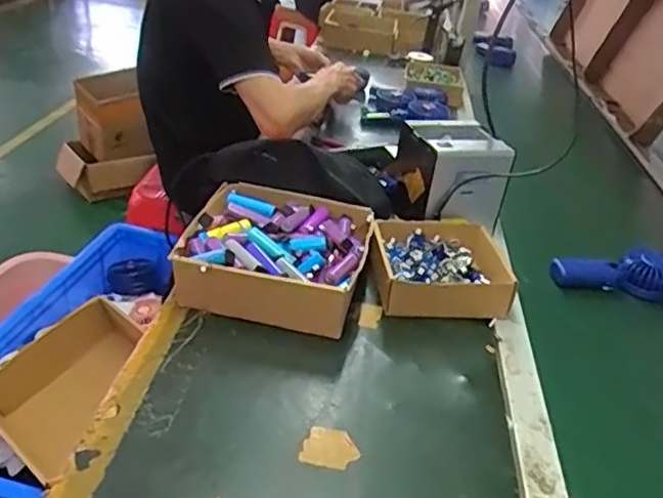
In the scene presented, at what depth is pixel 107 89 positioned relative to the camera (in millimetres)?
2081

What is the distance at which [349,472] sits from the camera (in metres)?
0.56

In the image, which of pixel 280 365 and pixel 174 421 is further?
pixel 280 365

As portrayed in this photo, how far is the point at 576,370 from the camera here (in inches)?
27.90

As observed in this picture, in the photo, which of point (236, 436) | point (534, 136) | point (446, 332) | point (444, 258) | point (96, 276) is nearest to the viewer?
point (236, 436)

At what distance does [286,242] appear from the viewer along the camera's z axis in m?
0.74

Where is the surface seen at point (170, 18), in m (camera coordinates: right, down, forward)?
(-0.286, -0.408, 1.095)

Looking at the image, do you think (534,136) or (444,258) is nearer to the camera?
(444,258)

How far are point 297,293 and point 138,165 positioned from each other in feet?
4.79

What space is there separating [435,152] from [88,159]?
59.15 inches

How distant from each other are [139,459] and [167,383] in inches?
3.77

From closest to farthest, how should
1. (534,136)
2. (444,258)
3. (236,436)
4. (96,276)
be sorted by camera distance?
1. (236,436)
2. (444,258)
3. (96,276)
4. (534,136)

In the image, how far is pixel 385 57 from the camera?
1.72 m

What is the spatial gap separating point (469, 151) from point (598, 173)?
2.919ft

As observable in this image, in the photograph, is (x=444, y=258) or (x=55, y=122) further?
(x=55, y=122)

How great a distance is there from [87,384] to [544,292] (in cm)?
66.1

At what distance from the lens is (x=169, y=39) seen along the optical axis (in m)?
1.13

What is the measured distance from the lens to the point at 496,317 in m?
0.76

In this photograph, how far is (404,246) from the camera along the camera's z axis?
2.737ft

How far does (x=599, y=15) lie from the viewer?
5.803ft

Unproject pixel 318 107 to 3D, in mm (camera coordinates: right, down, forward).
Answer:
(-22, -246, 1072)

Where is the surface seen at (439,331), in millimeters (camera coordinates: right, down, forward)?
(128, 98, 733)

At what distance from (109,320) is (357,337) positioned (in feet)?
1.31
